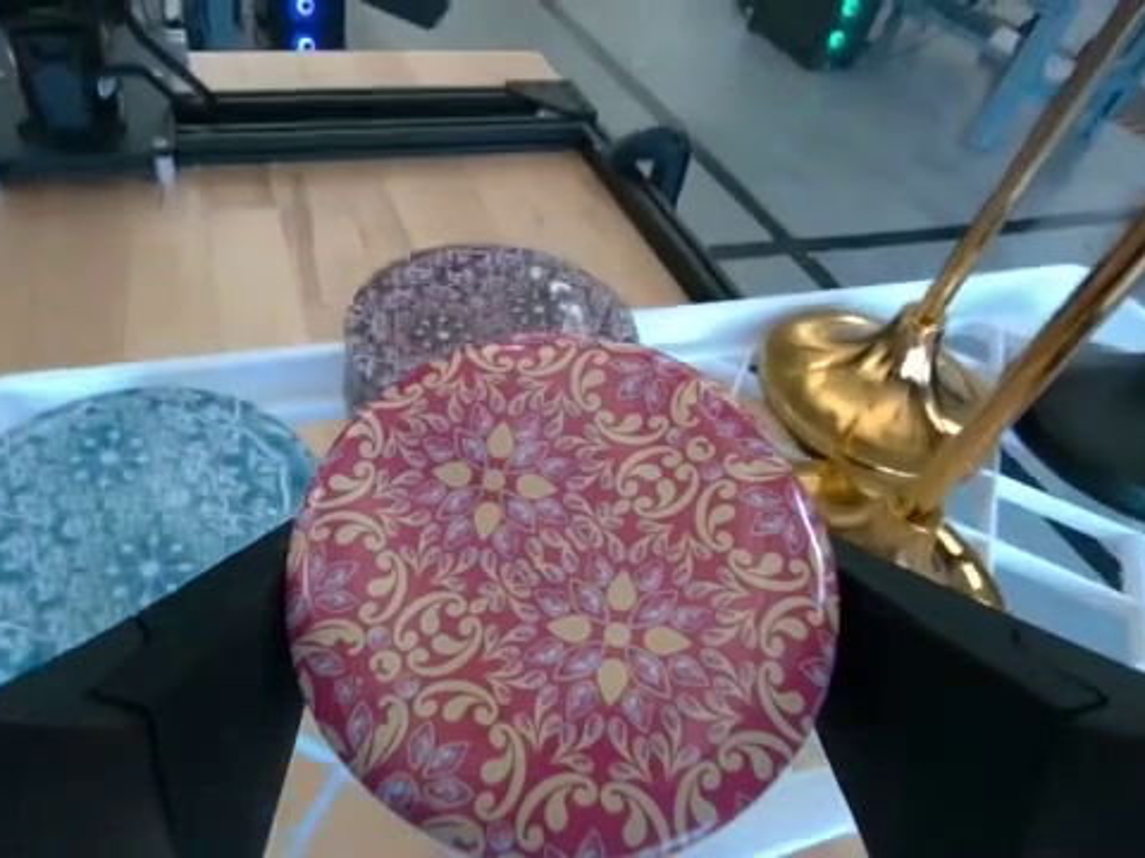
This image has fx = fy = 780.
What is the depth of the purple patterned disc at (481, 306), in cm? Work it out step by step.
Physical size: about 5.8 cm
Opposite edges: (344, 343), (596, 277)
Size in the image = sqrt((596 - 344)^2 + (343 - 277)^2) = 260 px
Distance from the camera = focal length * physical size / size in the image = 780 * 5.8 / 260 = 17.4 cm
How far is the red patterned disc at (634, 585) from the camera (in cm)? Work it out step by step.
Physical size: about 5.9 cm
Opposite edges: (303, 505), (836, 634)
Size in the image = sqrt((836 - 303)^2 + (634 - 505)^2) = 548 px
Distance from the camera = focal length * physical size / size in the image = 780 * 5.9 / 548 = 8.4 cm
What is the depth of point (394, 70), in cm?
67.3
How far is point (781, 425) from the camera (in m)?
0.208
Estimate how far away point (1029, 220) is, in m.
2.482
